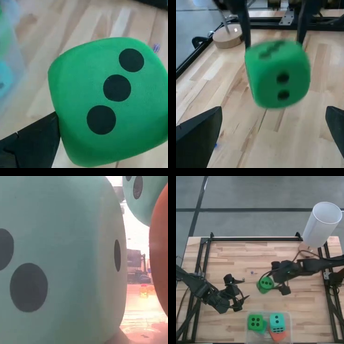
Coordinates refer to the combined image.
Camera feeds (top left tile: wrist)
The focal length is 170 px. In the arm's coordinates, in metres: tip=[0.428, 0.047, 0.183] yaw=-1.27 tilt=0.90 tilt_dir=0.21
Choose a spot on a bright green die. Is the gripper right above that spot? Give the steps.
Bright green die: at (112, 100)
Spot straight below the gripper: (119, 119)
Error right in the picture ~ -0.006 m
Error up in the picture ~ 0.007 m
Picture right, in the arm's axes = (cos(yaw), sin(yaw)) = (cos(-1.27), sin(-1.27)) = (0.296, -0.955)
Picture up, in the arm's axes = (-sin(yaw), cos(yaw)) = (0.955, 0.296)
Move = error right * picture right + error up * picture up = -0.006 * (0.296, -0.955) + 0.007 * (0.955, 0.296) = (0.005, 0.008) m
Target = tip + move = (0.428, 0.047) + (0.005, 0.008) = (0.433, 0.055) m
Length of the move = sqrt(0.005**2 + 0.008**2) = 0.009 m
Lined up (within 0.02 m)? 0.009 < 0.02, so yes
